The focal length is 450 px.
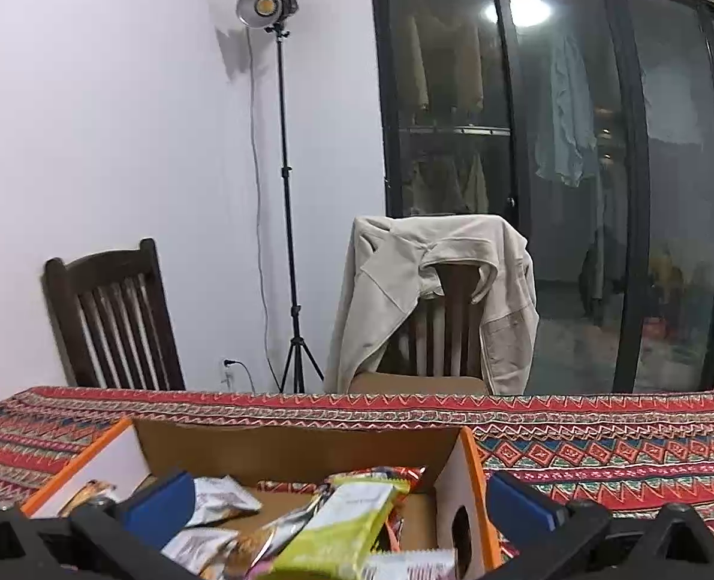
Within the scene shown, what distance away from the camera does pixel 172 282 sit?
48.67 inches

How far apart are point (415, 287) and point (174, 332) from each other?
2.314 ft

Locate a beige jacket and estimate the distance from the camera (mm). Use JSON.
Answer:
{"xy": [392, 276], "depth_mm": 1199}

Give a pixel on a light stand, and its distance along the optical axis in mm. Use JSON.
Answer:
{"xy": [286, 176], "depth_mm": 1689}

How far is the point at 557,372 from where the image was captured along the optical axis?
2099 mm

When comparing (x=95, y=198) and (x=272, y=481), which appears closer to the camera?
(x=272, y=481)

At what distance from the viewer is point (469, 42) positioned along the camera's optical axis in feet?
5.898

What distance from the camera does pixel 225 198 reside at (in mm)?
1575

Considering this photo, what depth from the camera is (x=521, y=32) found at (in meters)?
1.774

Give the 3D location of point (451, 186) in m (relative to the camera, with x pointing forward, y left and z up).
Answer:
(1.978, -0.427, 0.482)

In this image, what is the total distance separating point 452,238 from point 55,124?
1.015 m

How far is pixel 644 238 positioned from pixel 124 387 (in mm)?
2086

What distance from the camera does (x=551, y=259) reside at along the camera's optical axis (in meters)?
2.133

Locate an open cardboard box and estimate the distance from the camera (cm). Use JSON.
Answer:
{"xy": [281, 446], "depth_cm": 37.5}

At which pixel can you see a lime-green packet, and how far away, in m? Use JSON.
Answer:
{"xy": [341, 536], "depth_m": 0.213}

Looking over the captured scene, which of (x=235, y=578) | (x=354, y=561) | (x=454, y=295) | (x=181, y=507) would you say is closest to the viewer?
(x=181, y=507)

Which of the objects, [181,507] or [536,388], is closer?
[181,507]

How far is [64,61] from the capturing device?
754 millimetres

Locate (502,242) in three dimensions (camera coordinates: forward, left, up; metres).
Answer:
(1.150, -0.388, 0.137)

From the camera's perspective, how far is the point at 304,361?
6.087ft

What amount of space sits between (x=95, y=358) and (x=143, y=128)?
659 millimetres
